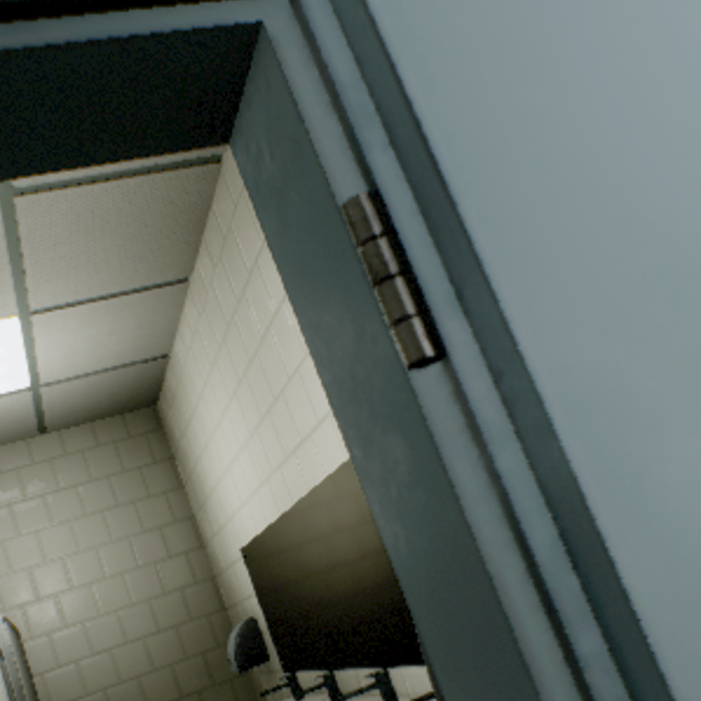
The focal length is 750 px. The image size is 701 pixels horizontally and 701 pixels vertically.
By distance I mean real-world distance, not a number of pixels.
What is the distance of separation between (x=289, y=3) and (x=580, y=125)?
1.11 feet

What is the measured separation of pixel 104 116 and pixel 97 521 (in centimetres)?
492

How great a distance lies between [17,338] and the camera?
3.92 m

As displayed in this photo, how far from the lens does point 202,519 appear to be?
17.5 feet

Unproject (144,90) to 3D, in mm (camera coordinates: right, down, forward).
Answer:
(-240, -287, 894)

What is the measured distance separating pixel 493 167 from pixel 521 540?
35 centimetres

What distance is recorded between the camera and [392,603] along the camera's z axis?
2.75m

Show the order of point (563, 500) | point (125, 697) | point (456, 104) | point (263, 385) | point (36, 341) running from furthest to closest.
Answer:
1. point (125, 697)
2. point (36, 341)
3. point (263, 385)
4. point (456, 104)
5. point (563, 500)

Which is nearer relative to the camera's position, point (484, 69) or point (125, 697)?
point (484, 69)

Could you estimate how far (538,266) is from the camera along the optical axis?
73 centimetres

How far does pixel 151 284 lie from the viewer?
13.1ft

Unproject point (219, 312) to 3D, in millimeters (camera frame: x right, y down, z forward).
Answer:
(-678, -166, 3829)

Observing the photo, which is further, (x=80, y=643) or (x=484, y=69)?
(x=80, y=643)

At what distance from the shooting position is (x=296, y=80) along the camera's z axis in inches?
34.1

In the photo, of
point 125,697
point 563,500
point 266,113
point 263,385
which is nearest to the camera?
point 563,500

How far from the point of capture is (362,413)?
87cm

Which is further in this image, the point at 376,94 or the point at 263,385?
the point at 263,385

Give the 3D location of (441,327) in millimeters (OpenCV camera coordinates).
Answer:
(84, -16, 756)

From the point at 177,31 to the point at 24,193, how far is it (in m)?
2.38

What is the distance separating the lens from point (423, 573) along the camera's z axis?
82 centimetres

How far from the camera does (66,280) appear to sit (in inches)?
142

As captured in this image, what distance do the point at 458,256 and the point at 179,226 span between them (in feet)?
9.94

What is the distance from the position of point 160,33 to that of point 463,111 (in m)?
0.33
